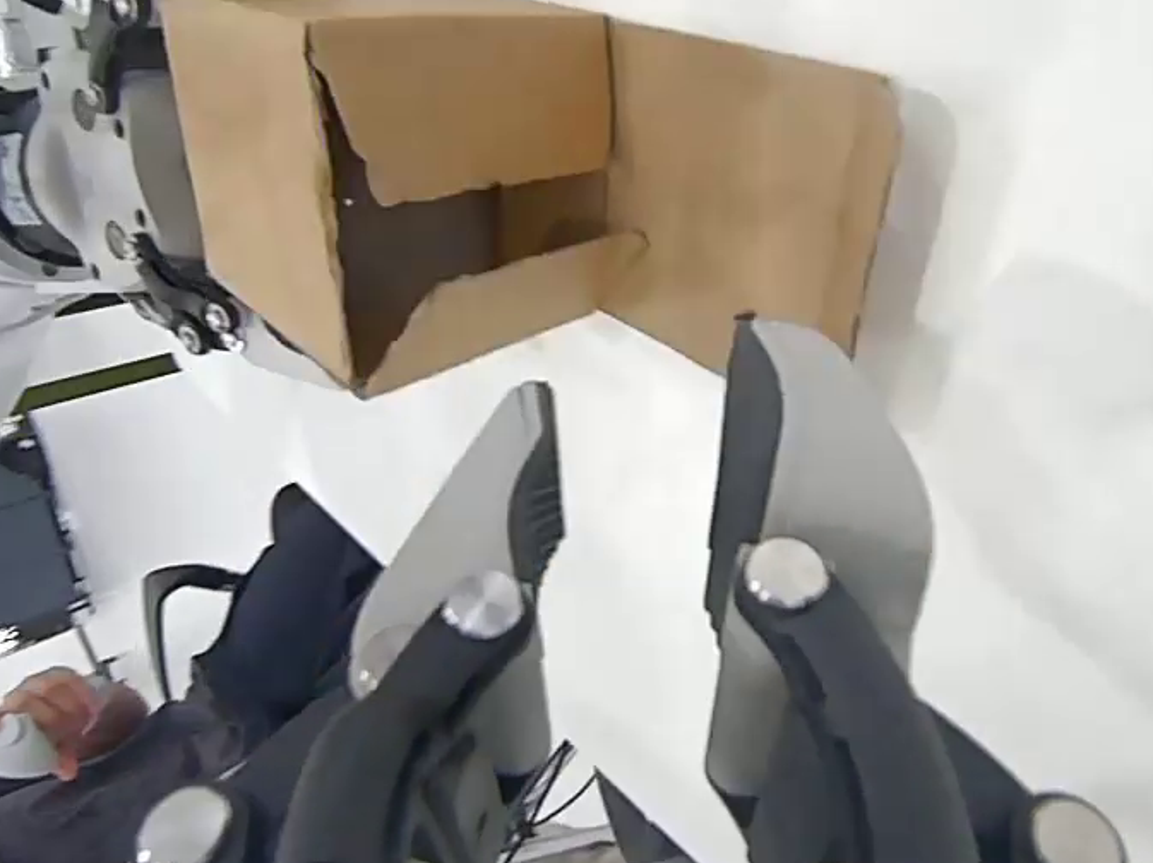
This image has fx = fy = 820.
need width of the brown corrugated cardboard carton 8 cm
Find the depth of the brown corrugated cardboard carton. 18 cm
